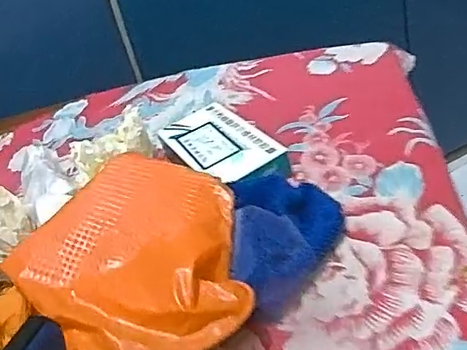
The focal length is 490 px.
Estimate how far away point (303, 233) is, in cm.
23.5
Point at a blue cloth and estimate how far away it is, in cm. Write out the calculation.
Position in the image: (287, 228)
Edge pixels: (286, 179), (287, 306)
Span in pixels = sqrt((287 - 286)**2 + (306 - 179)**2) = 127 px
Physical span ~ 6.3 cm
Distance = focal length * physical span / span in pixels = 490 * 6.3 / 127 = 24.3 cm
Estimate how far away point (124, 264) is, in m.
0.192
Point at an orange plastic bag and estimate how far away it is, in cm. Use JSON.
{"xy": [127, 268], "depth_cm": 19.1}
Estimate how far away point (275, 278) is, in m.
0.216
